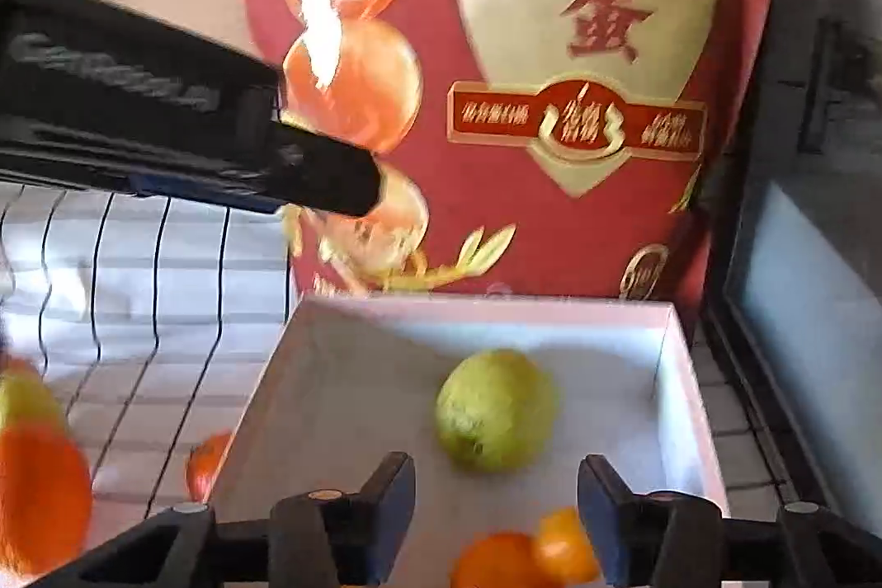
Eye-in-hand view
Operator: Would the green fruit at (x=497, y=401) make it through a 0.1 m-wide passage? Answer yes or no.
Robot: yes
